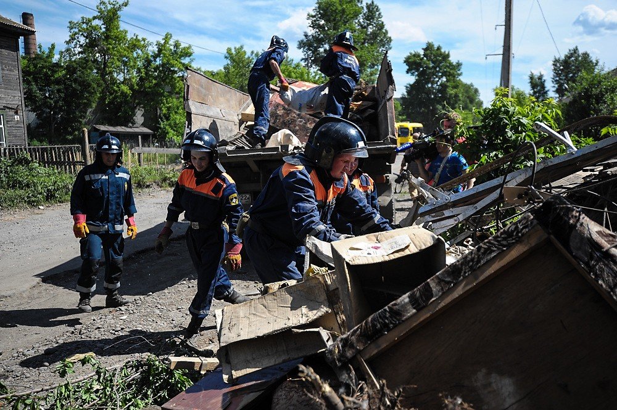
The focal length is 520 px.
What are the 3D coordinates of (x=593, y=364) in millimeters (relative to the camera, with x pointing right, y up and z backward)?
(702, -394, -1272)

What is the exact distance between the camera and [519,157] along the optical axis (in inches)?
201

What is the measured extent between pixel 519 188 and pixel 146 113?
33.5 m

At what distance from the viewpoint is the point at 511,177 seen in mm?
3521

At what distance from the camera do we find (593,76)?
15.0 metres

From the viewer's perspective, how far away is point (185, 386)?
3.05 m

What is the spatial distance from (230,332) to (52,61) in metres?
31.9

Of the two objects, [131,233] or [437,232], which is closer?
[437,232]

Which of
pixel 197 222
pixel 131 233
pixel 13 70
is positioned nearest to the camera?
pixel 197 222

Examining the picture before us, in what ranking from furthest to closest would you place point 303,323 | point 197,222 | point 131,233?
point 131,233 > point 197,222 > point 303,323

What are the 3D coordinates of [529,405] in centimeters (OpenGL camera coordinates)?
(57, -52, -133)

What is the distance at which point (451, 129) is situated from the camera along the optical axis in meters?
6.80

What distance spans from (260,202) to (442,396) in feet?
8.00

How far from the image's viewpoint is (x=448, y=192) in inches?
201

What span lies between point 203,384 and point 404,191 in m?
12.8

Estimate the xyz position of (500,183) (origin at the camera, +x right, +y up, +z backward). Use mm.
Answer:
(1318, 148, -3539)

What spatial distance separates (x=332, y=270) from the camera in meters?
2.22

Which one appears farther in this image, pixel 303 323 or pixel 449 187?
pixel 449 187

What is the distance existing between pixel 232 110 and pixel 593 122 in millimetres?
6480

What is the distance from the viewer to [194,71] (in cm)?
747

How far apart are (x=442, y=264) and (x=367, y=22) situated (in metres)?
68.1

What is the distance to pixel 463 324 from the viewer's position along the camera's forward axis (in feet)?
4.64

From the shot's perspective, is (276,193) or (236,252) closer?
(276,193)
